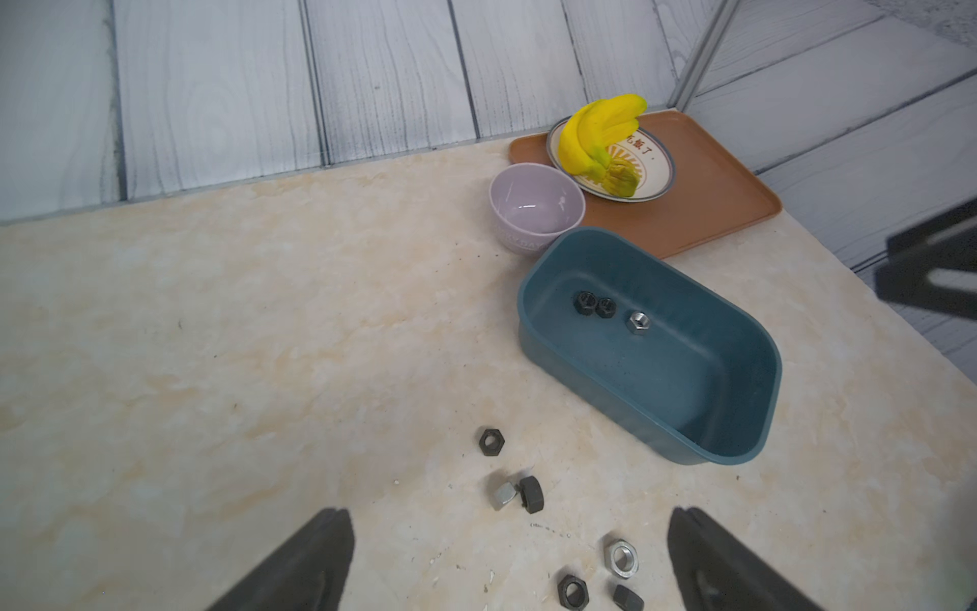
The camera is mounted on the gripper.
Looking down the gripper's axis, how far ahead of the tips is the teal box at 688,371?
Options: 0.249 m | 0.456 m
0.249 m
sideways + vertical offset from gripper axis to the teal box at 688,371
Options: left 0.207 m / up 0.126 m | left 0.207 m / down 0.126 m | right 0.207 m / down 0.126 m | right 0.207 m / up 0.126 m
right 0.207 m / down 0.126 m
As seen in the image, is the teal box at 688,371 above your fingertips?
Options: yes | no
yes
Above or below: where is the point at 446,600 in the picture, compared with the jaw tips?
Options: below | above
below
